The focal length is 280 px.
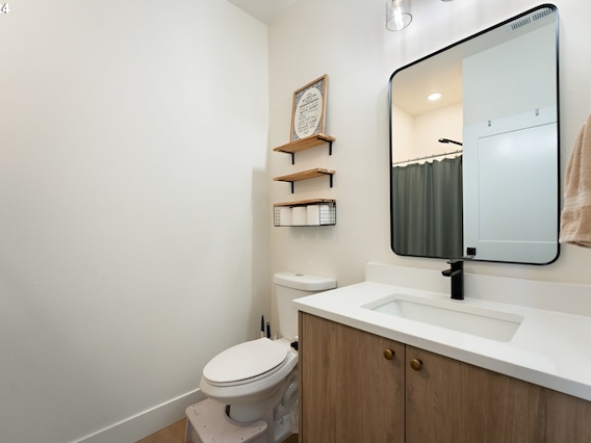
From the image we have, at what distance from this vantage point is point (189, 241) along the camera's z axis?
173 cm

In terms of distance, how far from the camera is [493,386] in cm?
66

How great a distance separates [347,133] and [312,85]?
1.49 ft

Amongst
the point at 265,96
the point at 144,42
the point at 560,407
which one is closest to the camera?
the point at 560,407

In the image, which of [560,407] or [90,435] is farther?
[90,435]

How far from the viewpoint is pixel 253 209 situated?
2.07 meters

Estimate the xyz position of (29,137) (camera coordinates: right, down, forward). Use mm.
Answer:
(-1203, -380, 1249)

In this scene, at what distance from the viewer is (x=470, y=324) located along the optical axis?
1.04m

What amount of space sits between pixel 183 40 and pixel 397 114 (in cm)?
139

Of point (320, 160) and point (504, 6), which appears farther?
point (320, 160)

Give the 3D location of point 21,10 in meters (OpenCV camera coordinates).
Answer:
(-1.22, -0.94, 1.23)

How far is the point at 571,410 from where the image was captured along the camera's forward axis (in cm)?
57

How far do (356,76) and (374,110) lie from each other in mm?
256

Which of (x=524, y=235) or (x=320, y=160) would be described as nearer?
(x=524, y=235)

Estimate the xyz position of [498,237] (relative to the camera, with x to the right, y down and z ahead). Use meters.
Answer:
(0.80, 0.06, 1.09)

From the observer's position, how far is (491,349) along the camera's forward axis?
687 millimetres

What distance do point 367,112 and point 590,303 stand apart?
3.94 feet

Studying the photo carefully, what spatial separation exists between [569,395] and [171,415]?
6.06 feet

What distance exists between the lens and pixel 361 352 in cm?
92

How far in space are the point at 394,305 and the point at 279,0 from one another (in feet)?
6.94

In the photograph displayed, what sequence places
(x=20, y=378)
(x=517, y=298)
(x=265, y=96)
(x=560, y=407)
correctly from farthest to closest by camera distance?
(x=265, y=96), (x=20, y=378), (x=517, y=298), (x=560, y=407)

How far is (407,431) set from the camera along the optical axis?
81 cm

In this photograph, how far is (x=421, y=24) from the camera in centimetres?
130
